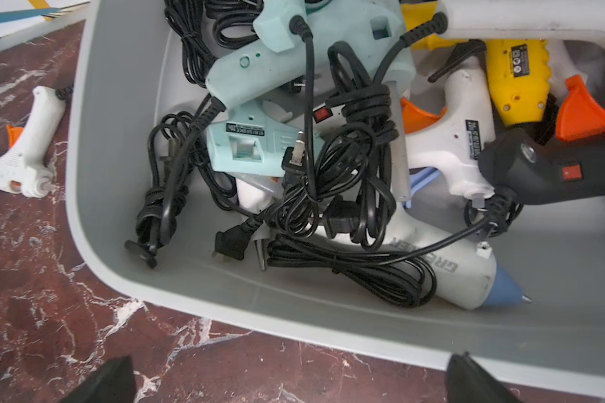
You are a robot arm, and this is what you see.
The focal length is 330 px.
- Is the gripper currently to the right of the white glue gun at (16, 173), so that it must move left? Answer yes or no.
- yes
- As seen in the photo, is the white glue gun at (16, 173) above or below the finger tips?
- above
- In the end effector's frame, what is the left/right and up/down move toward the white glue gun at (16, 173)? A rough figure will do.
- left: 28 cm, down: 5 cm
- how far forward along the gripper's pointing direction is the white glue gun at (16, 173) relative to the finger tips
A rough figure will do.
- about 25 cm
